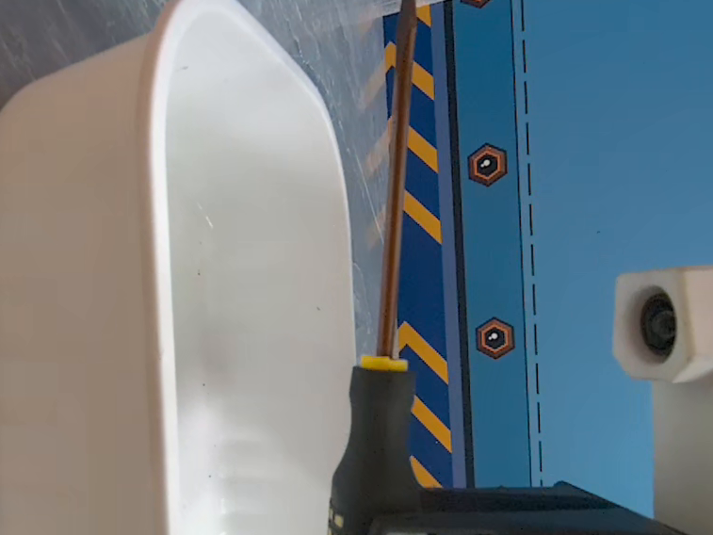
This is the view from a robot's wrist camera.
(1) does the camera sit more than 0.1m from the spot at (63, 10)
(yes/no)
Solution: Yes
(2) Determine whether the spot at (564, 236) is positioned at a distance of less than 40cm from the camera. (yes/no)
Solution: No
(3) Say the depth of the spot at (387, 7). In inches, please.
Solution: I'd say 33.8in.
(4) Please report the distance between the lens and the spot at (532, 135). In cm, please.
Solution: Its depth is about 81.4cm.
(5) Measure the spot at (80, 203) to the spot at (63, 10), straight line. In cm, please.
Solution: My estimate is 10.1cm.
